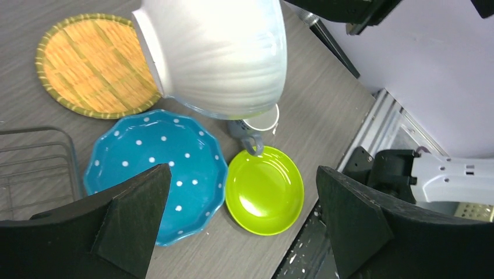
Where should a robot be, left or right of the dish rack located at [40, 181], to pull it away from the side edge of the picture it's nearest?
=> right
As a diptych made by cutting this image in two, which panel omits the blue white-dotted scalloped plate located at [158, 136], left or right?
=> right
